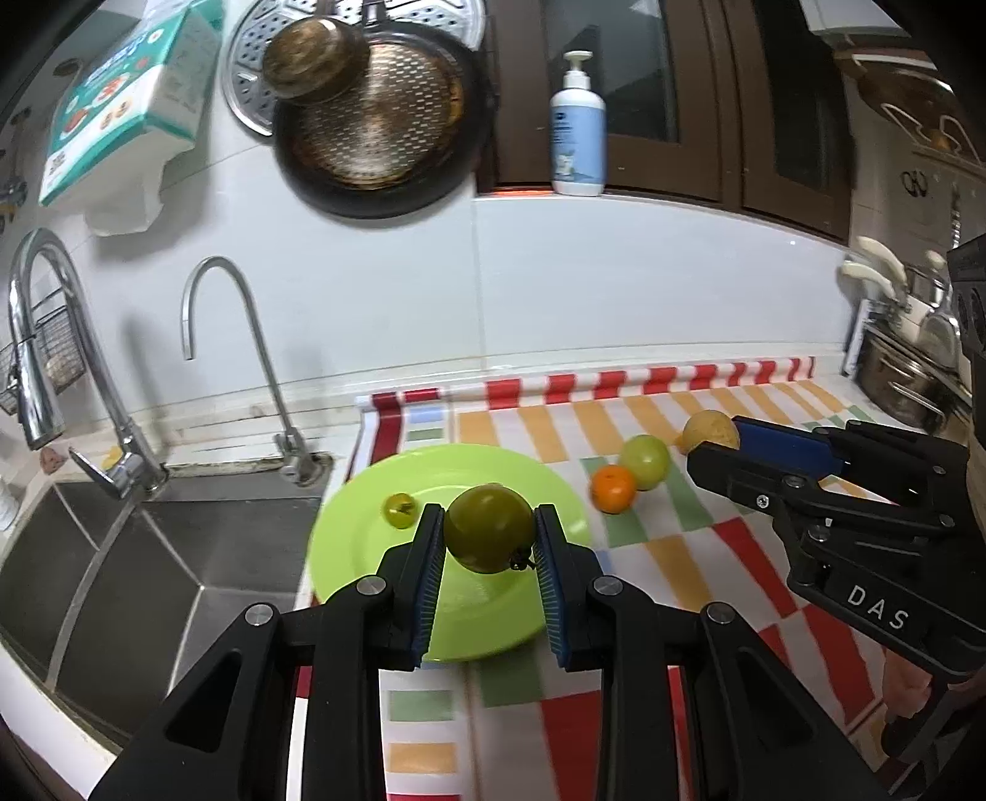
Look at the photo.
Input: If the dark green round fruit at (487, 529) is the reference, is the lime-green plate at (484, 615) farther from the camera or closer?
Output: farther
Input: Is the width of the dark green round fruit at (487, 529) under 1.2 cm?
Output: No.
